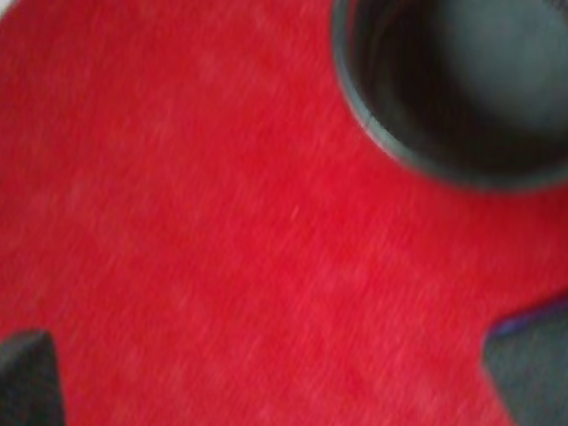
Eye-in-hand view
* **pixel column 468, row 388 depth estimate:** 27.7 cm.
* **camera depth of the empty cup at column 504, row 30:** 26.9 cm.
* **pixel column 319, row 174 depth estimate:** 28.6 cm.
